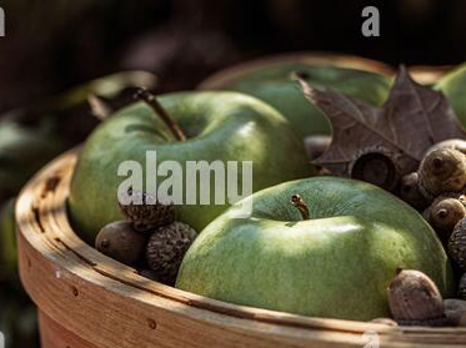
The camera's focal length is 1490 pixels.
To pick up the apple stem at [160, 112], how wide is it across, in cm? 0.3 centimeters
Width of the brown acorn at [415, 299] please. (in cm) 1.4 centimeters
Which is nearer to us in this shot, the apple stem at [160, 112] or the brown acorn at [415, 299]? The brown acorn
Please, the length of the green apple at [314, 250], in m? 0.072 meters
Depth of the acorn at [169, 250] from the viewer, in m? 0.458 meters
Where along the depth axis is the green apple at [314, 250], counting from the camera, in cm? 41.5 centimeters
